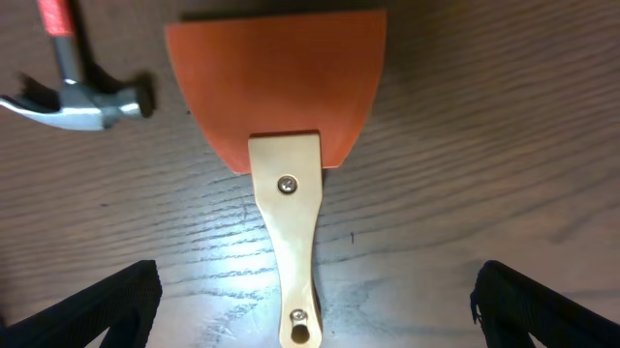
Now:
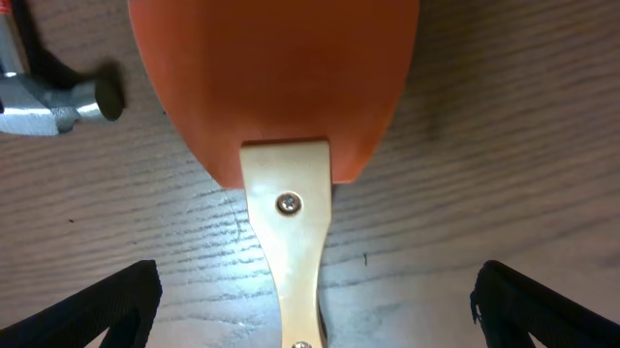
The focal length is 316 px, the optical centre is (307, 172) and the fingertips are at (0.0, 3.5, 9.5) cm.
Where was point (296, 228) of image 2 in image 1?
[293, 206]
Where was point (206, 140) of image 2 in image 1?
[223, 133]
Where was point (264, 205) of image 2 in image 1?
[268, 187]
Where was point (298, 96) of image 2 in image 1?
[295, 97]
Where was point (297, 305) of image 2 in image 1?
[295, 276]
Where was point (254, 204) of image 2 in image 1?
[259, 186]
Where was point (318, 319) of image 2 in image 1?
[312, 292]
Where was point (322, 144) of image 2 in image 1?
[313, 135]
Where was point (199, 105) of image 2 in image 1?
[217, 105]
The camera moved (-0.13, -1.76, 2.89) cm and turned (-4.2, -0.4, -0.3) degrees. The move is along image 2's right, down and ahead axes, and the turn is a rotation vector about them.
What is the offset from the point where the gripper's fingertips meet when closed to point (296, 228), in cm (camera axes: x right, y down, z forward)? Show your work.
Same point in image 1: (293, 206)
Lens distortion: small
With the camera's turn undone = (293, 206) rotated by (4.2, 0.4, 0.3) degrees = (295, 183)
Parallax in y = 183 - 228 = -45 px
Pixels from centre = 183 - 172 = 11 px
Depth = (focal length * move down - pixels from centre * move ahead) / parallax = (316 * (-1.76) - 11 * 2.89) / (-45) = (-556.16 - 31.79) / (-45) = -587.95 / (-45) = 13.1 cm
Right of the camera = (x - centre x) * depth / focal length = (296 - 307) * 13.1 / 316 = -0.5 cm
Down from the camera = (y - centre y) * depth / focal length = (228 - 172) * 13.1 / 316 = 2.3 cm
From the fingertips = (right, down, depth) - fingertips = (-0.5, 2.3, 13.1) - (0.0, 3.5, 9.5) = (-0.5, -1.2, 3.6) cm
Would the fingertips close on that exact spot? no
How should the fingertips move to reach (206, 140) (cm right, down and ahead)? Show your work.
Same point in image 1: (223, 133)
Lens distortion: small
With the camera's turn undone = (223, 133) rotated by (4.2, 0.4, 0.3) degrees = (225, 109)
Parallax in y = 109 - 140 = -31 px
Pixels from centre = 109 - 172 = -63 px
Depth = (focal length * move down - pixels from centre * move ahead) / parallax = (316 * (-1.76) - (-63) * 2.89) / (-31) = (-556.16 - (-182.07)) / (-31) = -374.09 / (-31) = 12.1 cm
Right of the camera = (x - centre x) * depth / focal length = (206 - 307) * 12.1 / 316 = -3.9 cm
Down from the camera = (y - centre y) * depth / focal length = (140 - 172) * 12.1 / 316 = -1.2 cm
From the fingertips = (right, down, depth) - fingertips = (-3.9, -1.2, 12.1) - (0.0, 3.5, 9.5) = (-3.9, -4.7, 2.6) cm
Would the fingertips close on that exact spot? no
